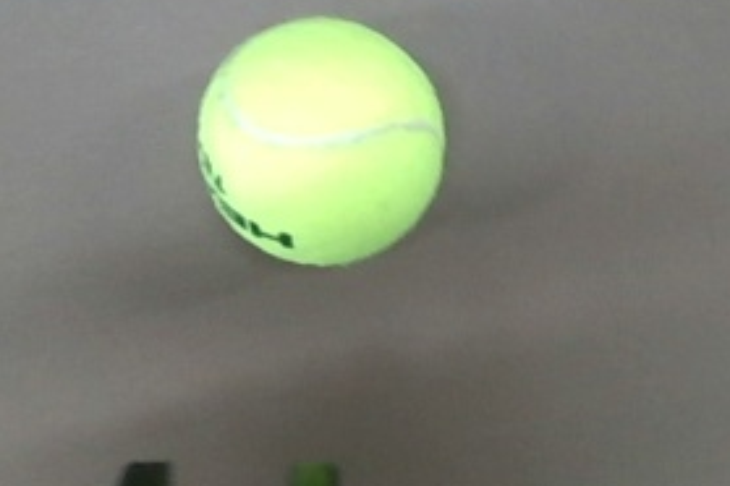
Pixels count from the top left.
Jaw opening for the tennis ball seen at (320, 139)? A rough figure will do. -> 0.06m
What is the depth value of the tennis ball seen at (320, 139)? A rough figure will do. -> 0.24m
